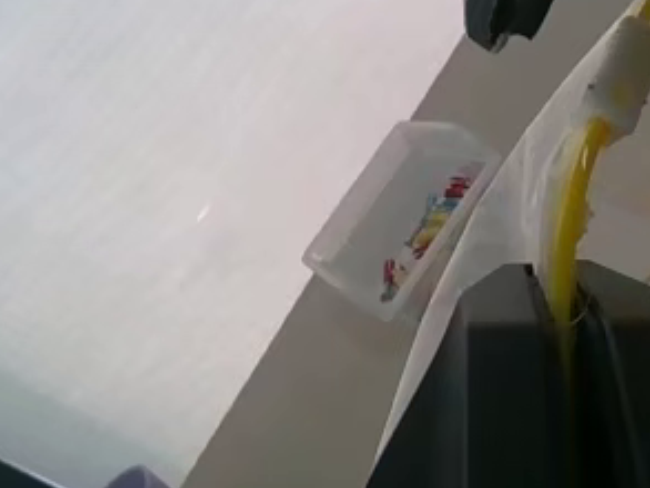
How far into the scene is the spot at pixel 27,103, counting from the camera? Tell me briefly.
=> Roughly 79.5 cm.
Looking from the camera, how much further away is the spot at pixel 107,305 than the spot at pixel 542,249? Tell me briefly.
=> Just about 79.4 cm.
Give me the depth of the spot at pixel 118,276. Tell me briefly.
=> It's 87.7 cm away.
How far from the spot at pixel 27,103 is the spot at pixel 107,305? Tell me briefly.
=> roughly 20.4 cm
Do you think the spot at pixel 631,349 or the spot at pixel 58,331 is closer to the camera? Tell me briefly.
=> Pretty sure it's the spot at pixel 631,349.
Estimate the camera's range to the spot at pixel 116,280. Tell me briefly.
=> 87.9 cm from the camera.
